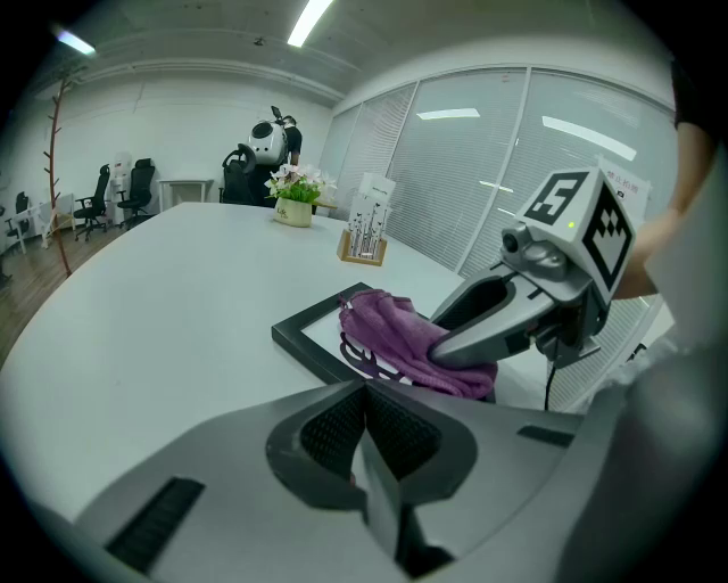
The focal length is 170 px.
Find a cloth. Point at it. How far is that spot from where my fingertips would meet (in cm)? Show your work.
Where the fingertips would meet: at (375, 371), depth ≈ 11.0 cm
Cloth: at (398, 335), depth ≈ 13.6 cm
Ahead = object depth - fingertip depth = 13.6 - 11.0 = 2.6 cm
Right of the fingertips ≈ 2.1 cm
Down from the fingertips ≈ -1.9 cm
Distance = sqrt(ahead^2 + right^2 + down^2) = sqrt(2.6^2 + 2.1^2 + (-1.9)^2) = 3.8 cm
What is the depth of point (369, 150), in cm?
173.4
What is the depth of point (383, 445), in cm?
7.8
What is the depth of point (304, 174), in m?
0.416
